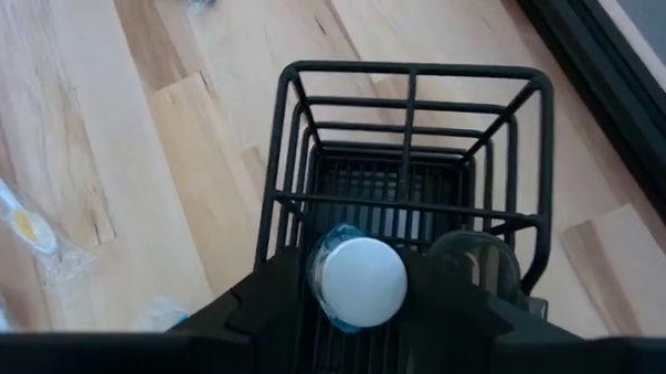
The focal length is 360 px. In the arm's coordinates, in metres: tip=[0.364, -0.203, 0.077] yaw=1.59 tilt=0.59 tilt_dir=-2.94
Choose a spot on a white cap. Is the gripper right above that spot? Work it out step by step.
White cap: at (365, 282)
Spot straight below the gripper: (348, 260)
Gap right in the image: about 0.004 m
Gap up in the image: about -0.007 m
Image right, in the arm's axes = (cos(yaw), sin(yaw)) = (cos(1.59), sin(1.59)) = (-0.019, 1.000)
Image up, in the arm's axes = (-sin(yaw), cos(yaw)) = (-1.000, -0.019)
Move = gap right * image right + gap up * image up = 0.004 * (-0.019, 1.000) + (-0.007) * (-1.000, -0.019) = (0.007, 0.004) m
Target = tip + move = (0.364, -0.203) + (0.007, 0.004) = (0.371, -0.199) m
Length of the move = sqrt(0.007^2 + 0.004^2) = 0.008 m
Lined up (within 0.02 m)? 0.008 < 0.02, so yes
